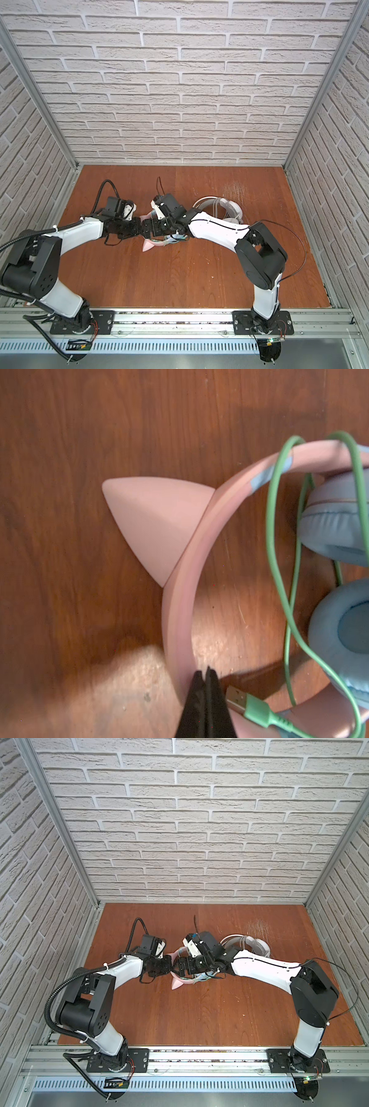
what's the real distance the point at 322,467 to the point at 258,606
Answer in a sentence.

The direct distance between the point at 322,467 and the point at 258,606 works out to 8.8cm.

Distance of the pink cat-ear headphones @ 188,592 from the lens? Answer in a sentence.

The pink cat-ear headphones @ 188,592 appear at a camera distance of 9.1cm.

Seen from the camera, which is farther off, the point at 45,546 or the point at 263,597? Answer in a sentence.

Ranking the point at 45,546 and the point at 263,597 by depth, the farther comes out as the point at 263,597.

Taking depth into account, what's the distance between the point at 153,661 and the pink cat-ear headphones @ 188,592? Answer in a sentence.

The estimated distance from the pink cat-ear headphones @ 188,592 to the point at 153,661 is 5.0cm.

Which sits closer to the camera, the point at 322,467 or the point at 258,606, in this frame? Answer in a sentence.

Comparing the point at 322,467 and the point at 258,606, the smaller distance from the camera belongs to the point at 322,467.

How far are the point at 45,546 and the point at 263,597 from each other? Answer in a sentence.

The real-world distance between the point at 45,546 and the point at 263,597 is approximately 12.7cm.

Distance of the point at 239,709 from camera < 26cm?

yep

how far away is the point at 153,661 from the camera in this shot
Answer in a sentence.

Judging by eye, the point at 153,661 is 11.6cm from the camera.

